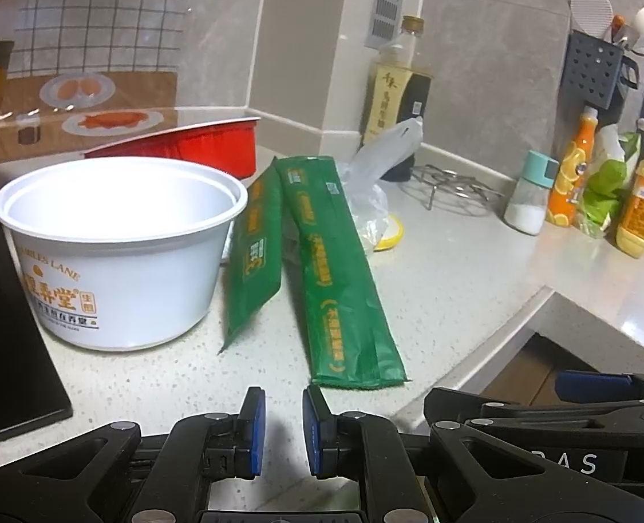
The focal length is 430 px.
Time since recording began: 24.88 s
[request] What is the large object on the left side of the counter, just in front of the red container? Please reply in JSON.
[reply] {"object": "white round tub with orange and black printing"}
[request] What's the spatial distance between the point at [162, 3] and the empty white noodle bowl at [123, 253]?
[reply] ~55.8 cm
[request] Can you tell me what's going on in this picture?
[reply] A black gripper reaches toward a pale speckled kitchen counter holding a white tub, green packets, a red container and various bottles.
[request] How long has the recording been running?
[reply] The recording has been running for 24.88 s.
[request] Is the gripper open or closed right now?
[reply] Open, with a gap between the jaws
